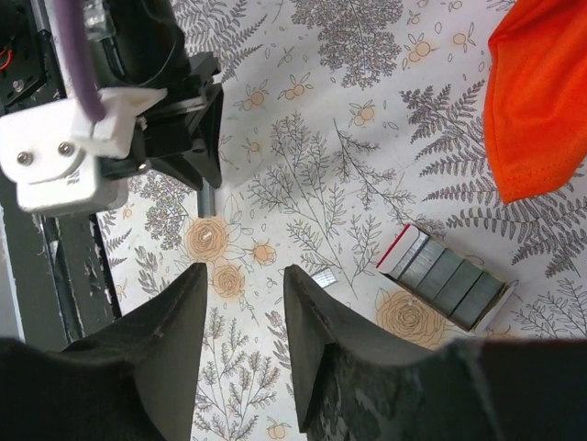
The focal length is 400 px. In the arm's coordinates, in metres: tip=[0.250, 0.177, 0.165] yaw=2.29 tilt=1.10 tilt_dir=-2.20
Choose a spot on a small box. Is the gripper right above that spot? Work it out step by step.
Small box: pixel (441, 277)
Going straight down, the gripper lands at: (335, 284)
Offset right in the picture ≈ 0.071 m
Offset up in the picture ≈ 0.002 m
Picture right, in the arm's axes = (cos(yaw), sin(yaw)) = (cos(2.29), sin(2.29)) = (-0.659, 0.752)
Picture up, in the arm's axes = (-sin(yaw), cos(yaw)) = (-0.752, -0.659)
Move = offset right × picture right + offset up × picture up = 0.071 × (-0.659, 0.752) + 0.002 × (-0.752, -0.659) = (-0.048, 0.052) m
New position = tip + move = (0.250, 0.177) + (-0.048, 0.052) = (0.202, 0.229) m
Length of the move = √((-0.048)² + 0.052²) = 0.071 m
Lined up (within 0.02 m)? 0.071 ≥ 0.02, so no
